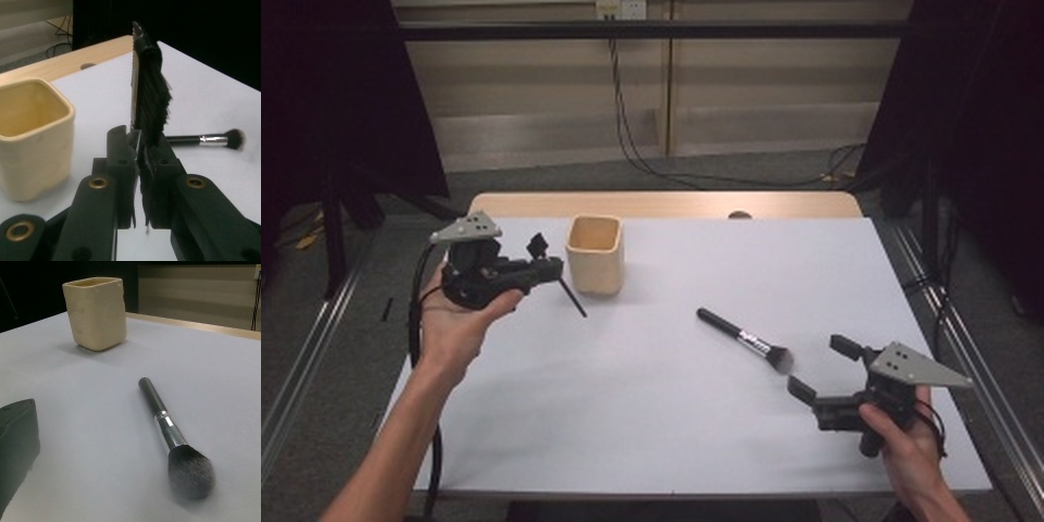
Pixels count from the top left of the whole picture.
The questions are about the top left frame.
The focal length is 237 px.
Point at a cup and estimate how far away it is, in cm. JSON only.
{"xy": [24, 135], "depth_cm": 19.9}
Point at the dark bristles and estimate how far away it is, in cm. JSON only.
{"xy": [149, 92], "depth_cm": 8.0}
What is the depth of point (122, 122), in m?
0.40
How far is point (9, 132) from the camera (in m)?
0.28
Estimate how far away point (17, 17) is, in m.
1.52
